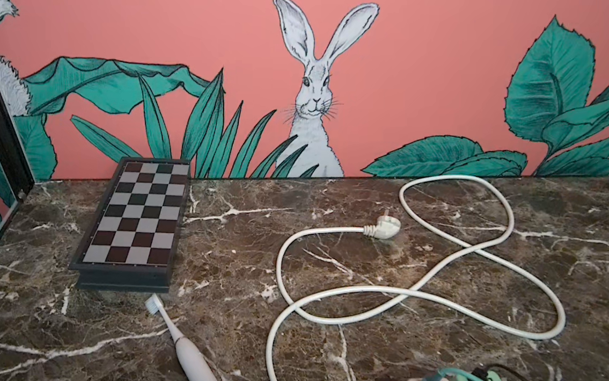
[request] Please determine how far apart the chess box at (136, 220) and point (71, 235) are. Give it in centimetres.
[reply] Straight line: 11.3 centimetres.
[request] Looking at this photo, what's the depth of point (566, 292) in centimetres?
[reply] Around 57.0 centimetres.
[request] Measure point (9, 174) to point (566, 292), straight line. Give it in centimetres.
[reply] That's roughly 89.3 centimetres.
[request] For this image, determine the depth of the chess box at (136, 220). Give it in centimetres.
[reply] Somewhere near 49.2 centimetres.
